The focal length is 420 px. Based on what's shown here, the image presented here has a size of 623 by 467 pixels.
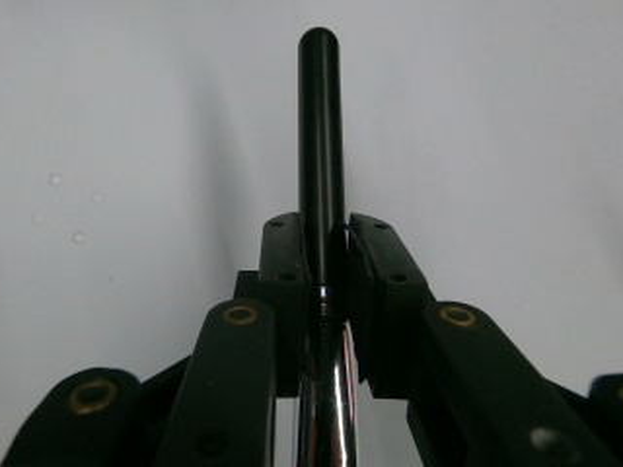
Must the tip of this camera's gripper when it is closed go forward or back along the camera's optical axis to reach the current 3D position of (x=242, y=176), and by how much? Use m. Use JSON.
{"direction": "forward", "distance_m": 0.045}

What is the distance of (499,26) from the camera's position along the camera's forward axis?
0.710 feet

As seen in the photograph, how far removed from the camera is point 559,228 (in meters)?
0.190

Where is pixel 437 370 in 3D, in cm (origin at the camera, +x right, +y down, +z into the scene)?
(1.8, 2.0, 6.3)

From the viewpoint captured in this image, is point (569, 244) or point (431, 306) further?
point (569, 244)

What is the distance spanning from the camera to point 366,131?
178 millimetres

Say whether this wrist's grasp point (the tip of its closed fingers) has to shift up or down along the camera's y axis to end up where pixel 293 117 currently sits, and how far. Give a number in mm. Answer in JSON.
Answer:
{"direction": "up", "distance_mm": 53}

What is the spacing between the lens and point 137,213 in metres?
0.144

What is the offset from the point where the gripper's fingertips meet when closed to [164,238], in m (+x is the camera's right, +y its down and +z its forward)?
(-0.053, -0.005, 0.031)

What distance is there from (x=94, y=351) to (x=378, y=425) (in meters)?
0.096

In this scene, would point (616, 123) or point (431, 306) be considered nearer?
point (431, 306)

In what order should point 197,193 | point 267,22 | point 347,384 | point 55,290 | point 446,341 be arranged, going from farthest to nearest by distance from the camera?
point 267,22 → point 197,193 → point 55,290 → point 347,384 → point 446,341

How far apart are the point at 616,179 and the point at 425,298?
186 millimetres

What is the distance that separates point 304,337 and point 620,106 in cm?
23.1

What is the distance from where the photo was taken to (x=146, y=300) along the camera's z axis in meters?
0.137

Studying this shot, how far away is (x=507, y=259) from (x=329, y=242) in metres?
0.115

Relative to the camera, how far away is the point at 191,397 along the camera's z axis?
0.051m

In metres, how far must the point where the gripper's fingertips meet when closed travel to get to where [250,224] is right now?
0.049

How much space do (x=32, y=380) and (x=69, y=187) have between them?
0.206ft

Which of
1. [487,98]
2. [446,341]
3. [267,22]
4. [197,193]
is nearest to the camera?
[446,341]

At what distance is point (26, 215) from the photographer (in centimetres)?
13.4

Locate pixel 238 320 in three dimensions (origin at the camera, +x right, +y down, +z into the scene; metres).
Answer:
(-0.012, 0.014, 0.068)

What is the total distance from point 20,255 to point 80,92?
0.206ft

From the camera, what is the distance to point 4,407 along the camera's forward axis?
0.119m

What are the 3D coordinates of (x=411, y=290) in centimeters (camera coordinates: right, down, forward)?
(1.7, 1.0, 7.2)

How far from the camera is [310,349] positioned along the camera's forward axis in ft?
0.281

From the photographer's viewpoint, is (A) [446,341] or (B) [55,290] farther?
(B) [55,290]
